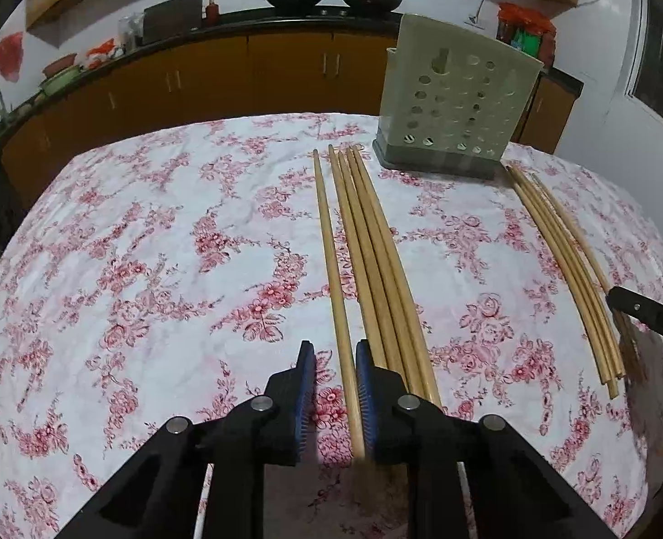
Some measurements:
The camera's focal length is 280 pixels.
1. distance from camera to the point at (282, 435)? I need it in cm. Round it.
The depth of the point at (282, 435) is 7 centimetres.
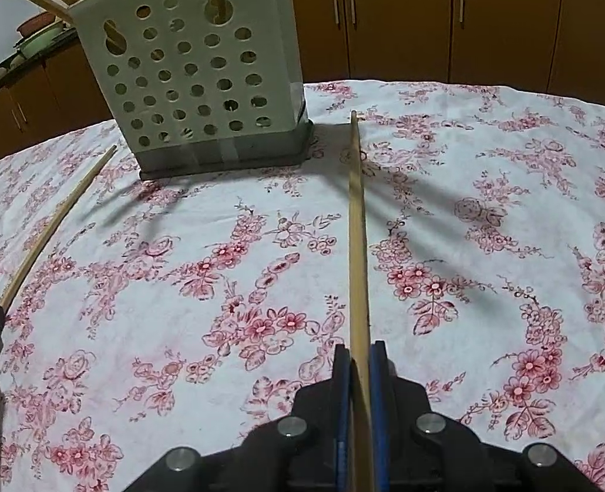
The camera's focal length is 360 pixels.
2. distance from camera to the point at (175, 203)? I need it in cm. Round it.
The depth of the point at (175, 203) is 22 centimetres.
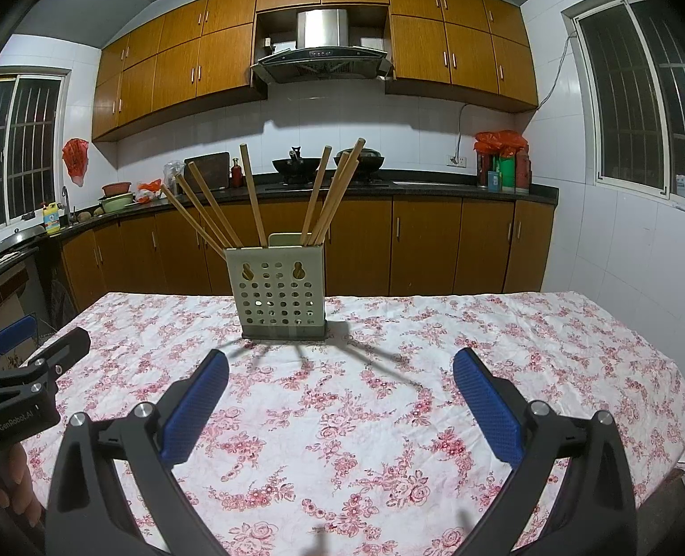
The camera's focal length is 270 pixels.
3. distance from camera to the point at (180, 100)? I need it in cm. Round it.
The depth of the point at (180, 100) is 136 centimetres.
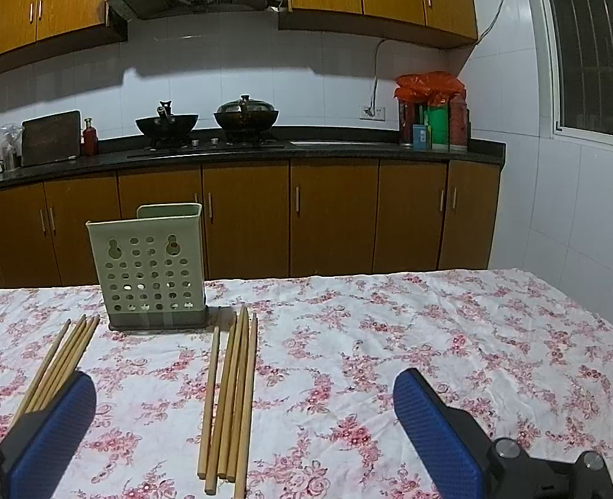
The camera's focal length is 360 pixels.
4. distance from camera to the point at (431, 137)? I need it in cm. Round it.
The depth of the point at (431, 137) is 199 centimetres.
